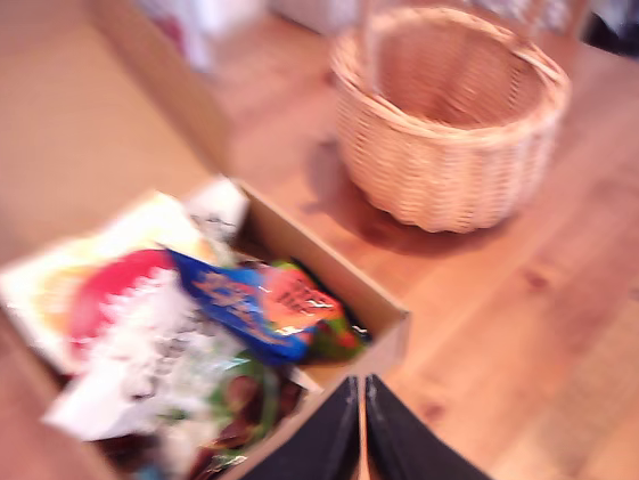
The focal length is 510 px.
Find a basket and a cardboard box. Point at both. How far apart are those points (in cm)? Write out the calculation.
Basket: at (453, 102), depth ≈ 56.2 cm
Cardboard box: at (162, 73), depth ≈ 46.0 cm
Offset across the image ≈ 28.1 cm
Depth offset = 56.2 - 46.0 = 10.2 cm
Straight-line distance = sqrt(offset across the image^2 + depth offset^2) = sqrt(28.1^2 + 10.2^2) = 29.9 cm
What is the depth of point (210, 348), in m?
0.34
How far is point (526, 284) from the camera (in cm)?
45.1
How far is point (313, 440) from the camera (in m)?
0.10
